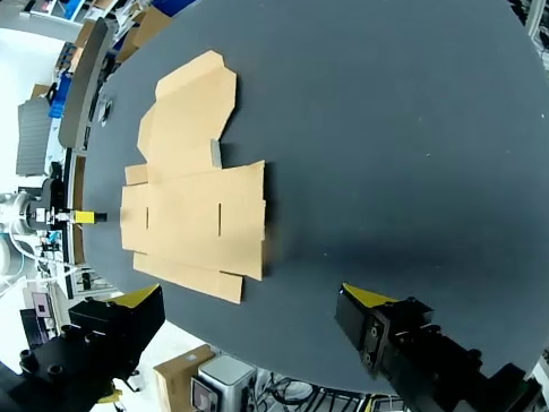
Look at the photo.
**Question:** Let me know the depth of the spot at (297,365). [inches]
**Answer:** ~9.9 in

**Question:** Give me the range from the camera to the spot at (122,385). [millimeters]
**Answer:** ~2092 mm

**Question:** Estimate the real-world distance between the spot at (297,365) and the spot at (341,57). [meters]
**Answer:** ~0.380 m

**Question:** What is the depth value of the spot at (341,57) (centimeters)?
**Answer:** ~24.0 cm

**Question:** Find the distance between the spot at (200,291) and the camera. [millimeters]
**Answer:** ~333 mm

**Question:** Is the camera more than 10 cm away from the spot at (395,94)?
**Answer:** yes

